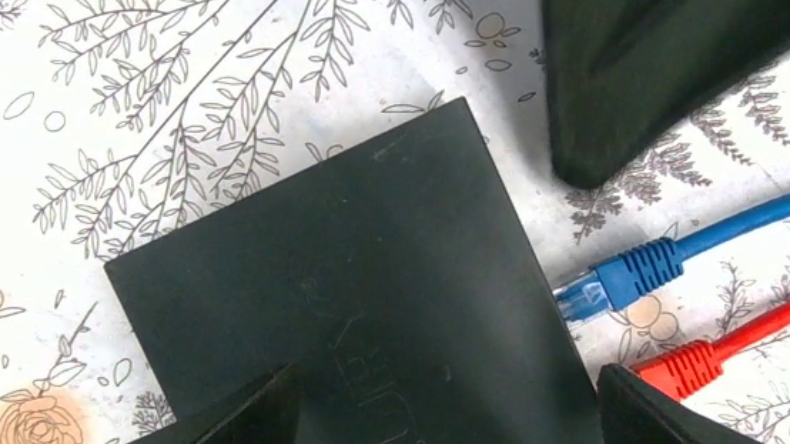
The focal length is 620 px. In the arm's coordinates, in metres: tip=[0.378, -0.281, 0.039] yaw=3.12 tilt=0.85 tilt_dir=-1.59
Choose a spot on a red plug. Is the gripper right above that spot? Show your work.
Red plug: at (685, 369)
Where the gripper would land: (450, 370)
Gap right in the image ≈ 0.063 m
Gap up in the image ≈ -0.002 m
Image right, in the arm's axes = (cos(yaw), sin(yaw)) = (cos(3.12), sin(3.12)) = (-1.000, 0.022)
Image up, in the arm's axes = (-sin(yaw), cos(yaw)) = (-0.022, -1.000)
Move = gap right × image right + gap up × image up = 0.063 × (-1.000, 0.022) + (-0.002) × (-0.022, -1.000) = (-0.063, 0.003) m
Target = tip + move = (0.378, -0.281) + (-0.063, 0.003) = (0.315, -0.278) m
Length of the move = √((-0.063)² + 0.003²) = 0.063 m
Lined up (within 0.02 m)? 0.063 ≥ 0.02, so no
